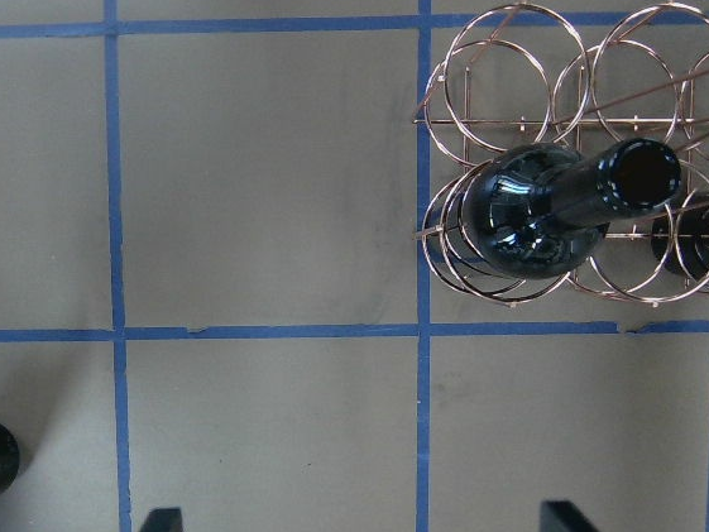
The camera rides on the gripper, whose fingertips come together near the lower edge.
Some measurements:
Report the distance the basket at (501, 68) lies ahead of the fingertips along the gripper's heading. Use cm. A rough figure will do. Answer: 31
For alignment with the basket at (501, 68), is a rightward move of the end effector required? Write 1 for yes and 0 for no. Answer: 1
